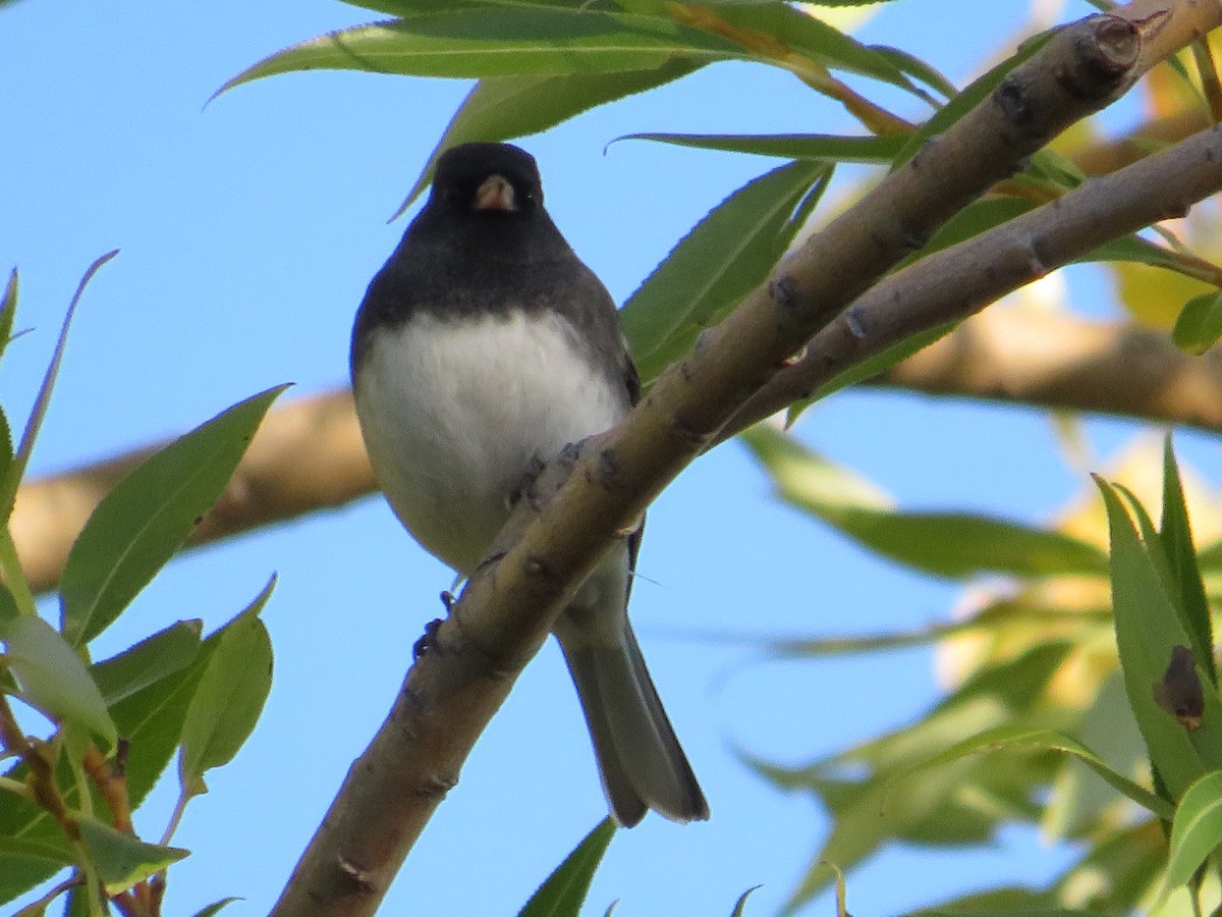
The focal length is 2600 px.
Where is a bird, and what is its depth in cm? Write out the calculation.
Position in the image: (506, 411)
Edges: (438, 161), (637, 821)
Size in pixels = sqrt((637 - 438)^2 + (821 - 161)^2) = 689 px
Physical size: about 15.4 cm
Distance from the camera = focal length * physical size / size in pixels = 2600 * 15.4 / 689 = 58.1 cm
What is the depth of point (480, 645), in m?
0.412
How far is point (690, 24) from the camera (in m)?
0.459
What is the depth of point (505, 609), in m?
0.408
